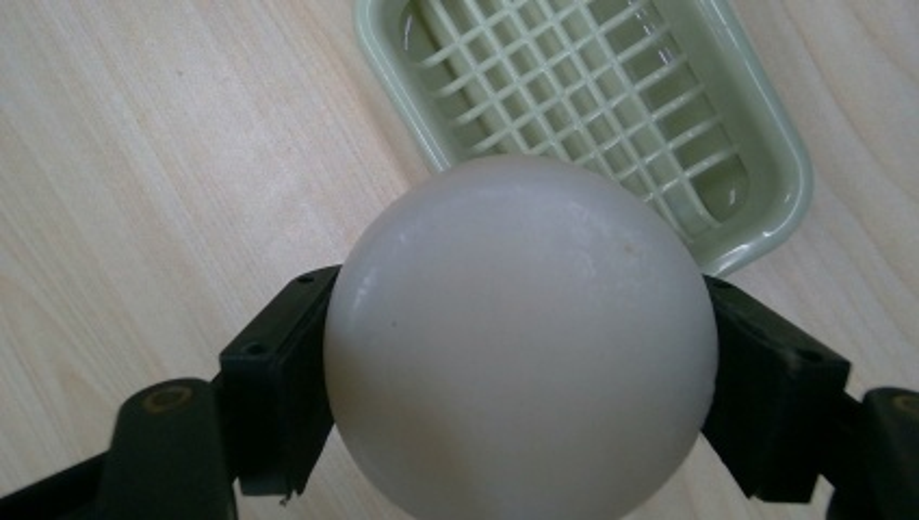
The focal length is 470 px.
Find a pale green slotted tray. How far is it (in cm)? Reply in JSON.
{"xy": [614, 85], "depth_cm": 13.9}
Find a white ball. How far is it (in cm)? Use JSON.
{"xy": [521, 341], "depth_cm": 7.1}
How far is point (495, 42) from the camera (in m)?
0.138
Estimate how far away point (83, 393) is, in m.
0.180
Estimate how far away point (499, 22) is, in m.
0.139
